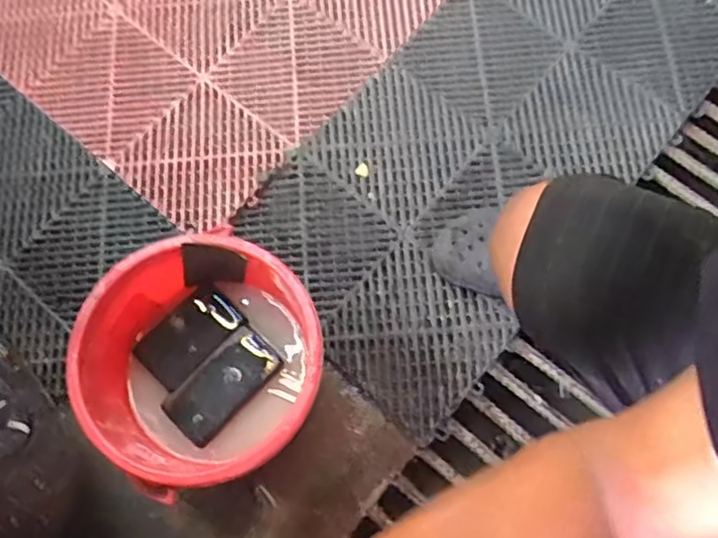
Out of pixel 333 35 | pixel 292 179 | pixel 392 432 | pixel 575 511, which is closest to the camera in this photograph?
pixel 575 511

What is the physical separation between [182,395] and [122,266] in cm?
15.8

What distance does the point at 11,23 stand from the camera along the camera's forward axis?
1068mm

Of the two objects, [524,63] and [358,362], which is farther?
[524,63]

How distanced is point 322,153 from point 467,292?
0.29 meters

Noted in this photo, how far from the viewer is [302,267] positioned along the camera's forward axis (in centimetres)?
89.1

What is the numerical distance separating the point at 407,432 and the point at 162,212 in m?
0.47

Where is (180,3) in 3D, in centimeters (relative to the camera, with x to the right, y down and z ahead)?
(-29.4, -43.8, 105.4)

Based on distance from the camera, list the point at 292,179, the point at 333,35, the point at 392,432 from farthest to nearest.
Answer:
the point at 333,35 > the point at 292,179 > the point at 392,432

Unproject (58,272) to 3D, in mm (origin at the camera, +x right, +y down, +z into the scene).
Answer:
(-426, 6, 909)

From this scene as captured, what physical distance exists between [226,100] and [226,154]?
0.318ft

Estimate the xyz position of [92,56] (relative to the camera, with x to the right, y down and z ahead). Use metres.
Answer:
(-0.432, -0.344, 1.036)

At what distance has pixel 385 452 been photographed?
0.82 meters

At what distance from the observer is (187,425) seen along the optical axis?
2.335ft

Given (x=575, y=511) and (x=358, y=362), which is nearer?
(x=575, y=511)

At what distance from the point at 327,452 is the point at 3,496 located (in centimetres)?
41.1

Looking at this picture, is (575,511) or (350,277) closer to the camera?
(575,511)

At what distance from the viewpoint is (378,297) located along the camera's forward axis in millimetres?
878

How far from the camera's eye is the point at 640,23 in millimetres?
1025

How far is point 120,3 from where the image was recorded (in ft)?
3.48

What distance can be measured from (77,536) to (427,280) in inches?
20.97

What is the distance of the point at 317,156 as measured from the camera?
942 millimetres

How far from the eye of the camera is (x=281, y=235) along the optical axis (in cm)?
90.6
